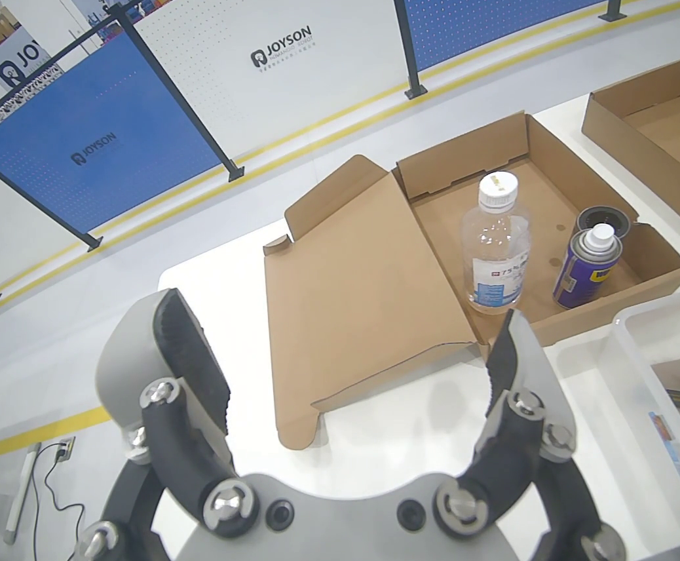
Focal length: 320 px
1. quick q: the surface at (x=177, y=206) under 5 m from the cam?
yes
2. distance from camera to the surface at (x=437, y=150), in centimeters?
48.2 cm
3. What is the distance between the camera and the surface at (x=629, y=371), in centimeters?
24.0 cm
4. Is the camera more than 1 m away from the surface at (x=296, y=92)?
yes
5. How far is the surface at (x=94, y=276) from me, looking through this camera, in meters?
2.396 m
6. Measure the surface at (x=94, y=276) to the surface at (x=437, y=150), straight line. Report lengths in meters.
2.816 m
